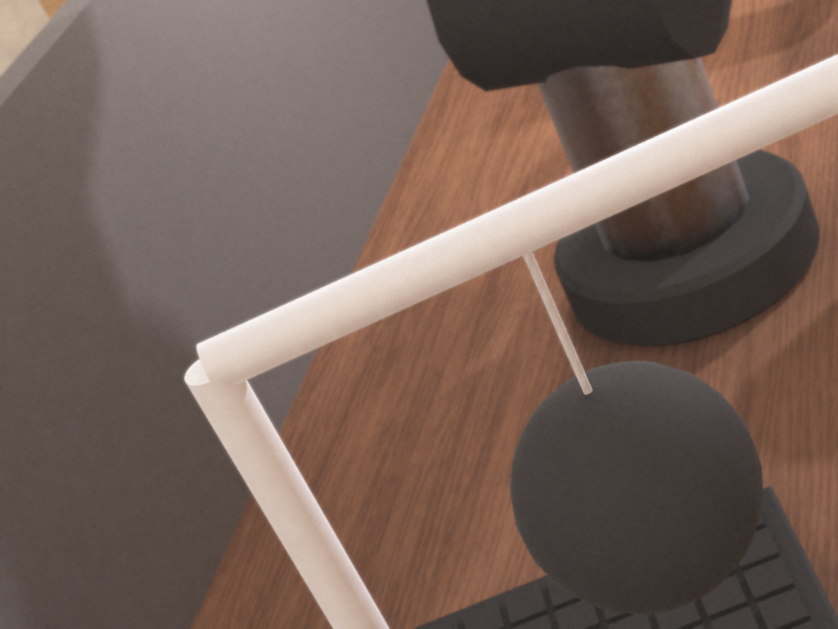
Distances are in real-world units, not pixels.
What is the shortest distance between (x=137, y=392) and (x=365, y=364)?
17.1 centimetres

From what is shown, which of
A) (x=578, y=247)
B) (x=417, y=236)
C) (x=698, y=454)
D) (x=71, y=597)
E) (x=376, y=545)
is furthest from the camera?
(x=417, y=236)

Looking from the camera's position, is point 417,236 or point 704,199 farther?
point 417,236

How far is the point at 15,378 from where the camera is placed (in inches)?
27.44

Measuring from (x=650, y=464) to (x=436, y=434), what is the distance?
490 millimetres

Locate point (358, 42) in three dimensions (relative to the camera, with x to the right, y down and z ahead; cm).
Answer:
(-4.0, -18.0, 107.6)

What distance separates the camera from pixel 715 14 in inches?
29.88

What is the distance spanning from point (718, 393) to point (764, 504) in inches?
12.61

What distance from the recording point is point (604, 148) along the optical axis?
78.0cm

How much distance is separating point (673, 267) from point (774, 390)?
0.282 feet

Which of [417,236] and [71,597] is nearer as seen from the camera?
[71,597]

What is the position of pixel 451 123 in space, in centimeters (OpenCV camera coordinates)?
(2.2, -13.2, 112.3)

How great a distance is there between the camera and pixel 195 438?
814mm

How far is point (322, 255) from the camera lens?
97.5 cm

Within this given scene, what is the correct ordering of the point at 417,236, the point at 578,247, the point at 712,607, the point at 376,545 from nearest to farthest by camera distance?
the point at 712,607 < the point at 376,545 < the point at 578,247 < the point at 417,236

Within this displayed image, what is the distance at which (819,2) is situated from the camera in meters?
1.05

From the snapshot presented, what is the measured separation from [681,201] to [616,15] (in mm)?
115

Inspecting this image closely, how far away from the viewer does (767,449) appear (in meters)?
0.72

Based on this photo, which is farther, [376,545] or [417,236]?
[417,236]

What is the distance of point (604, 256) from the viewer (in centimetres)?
83.4

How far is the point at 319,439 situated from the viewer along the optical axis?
86.9 cm

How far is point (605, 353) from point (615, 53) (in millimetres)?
165

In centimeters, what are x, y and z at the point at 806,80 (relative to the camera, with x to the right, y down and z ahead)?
(7.7, -4.7, 32.6)
